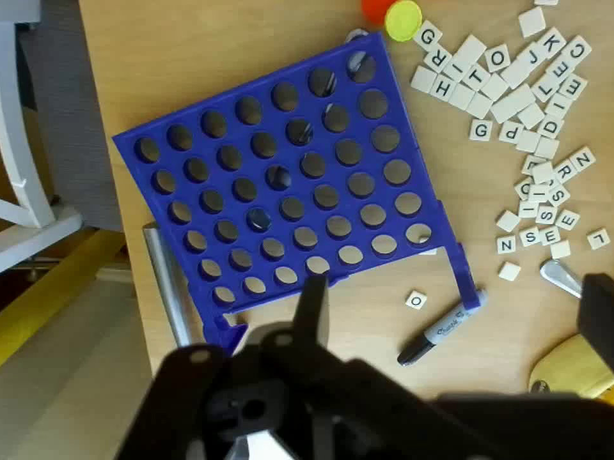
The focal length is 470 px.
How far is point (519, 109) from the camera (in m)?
0.430
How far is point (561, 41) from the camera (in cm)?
40.0
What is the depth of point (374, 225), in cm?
45.8
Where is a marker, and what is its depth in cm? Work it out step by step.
Pixel: (426, 340)
Endpoints: (398, 363), (487, 293)
Span in the image = √((487 - 398)² + (363 - 293)²) = 113 px
True span ≈ 13.7 cm
Depth = focal length × true span / span in the image = 470 × 13.7 / 113 = 57.0 cm
